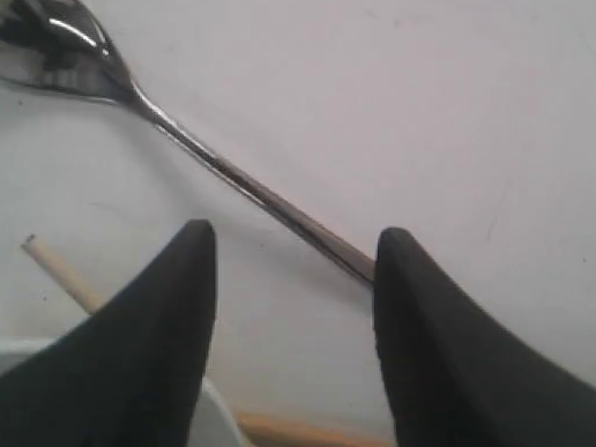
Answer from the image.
Q1. For alignment with the polished steel spoon at x=14, y=24, would you move the gripper left or right?
A1. left

Q2. how far ahead along the gripper direction is the polished steel spoon at x=14, y=24
A2. 0.053 m

Q3. How much up or down, in end-effector terms, separates the jaws' aim from the polished steel spoon at x=14, y=24?
A3. 0.049 m up

